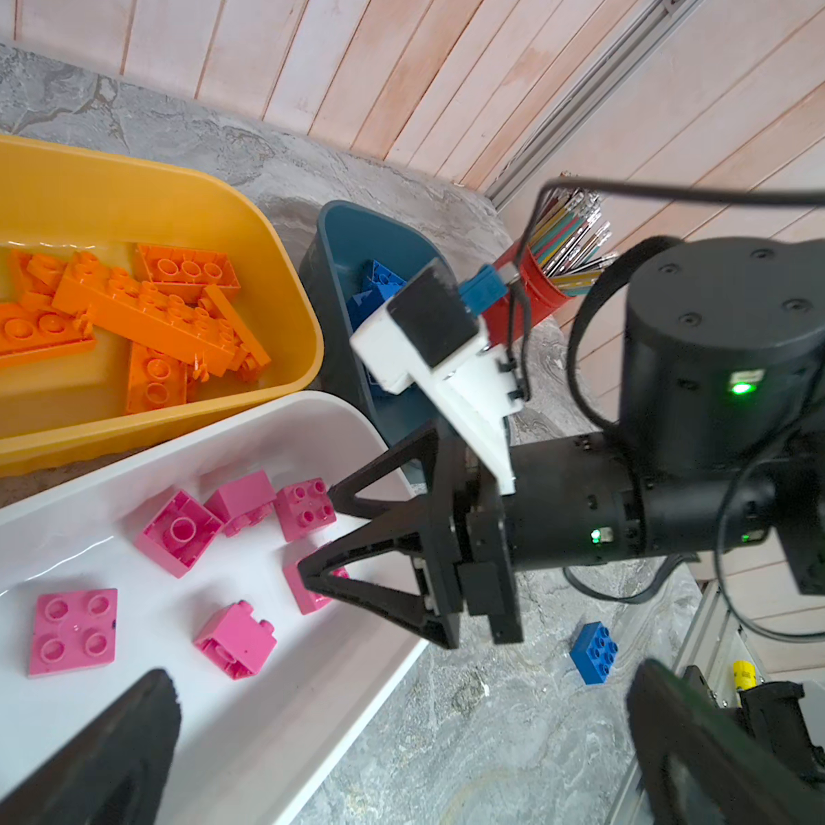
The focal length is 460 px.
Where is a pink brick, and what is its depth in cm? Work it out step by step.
Pixel: (183, 528)
Edges: (156, 515), (202, 552)
Size in the image = √((202 - 156)² + (552 - 515)²) = 59 px
Actual size ≈ 3.2 cm
Distance from the camera = focal length × actual size / size in the image = 460 × 3.2 / 59 = 24.9 cm
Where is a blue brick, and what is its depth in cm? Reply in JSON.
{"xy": [596, 648], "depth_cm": 44.4}
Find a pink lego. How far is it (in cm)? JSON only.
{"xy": [73, 637], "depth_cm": 21.0}
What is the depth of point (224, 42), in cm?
45.1
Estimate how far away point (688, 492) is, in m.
0.186
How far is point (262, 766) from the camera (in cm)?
24.1
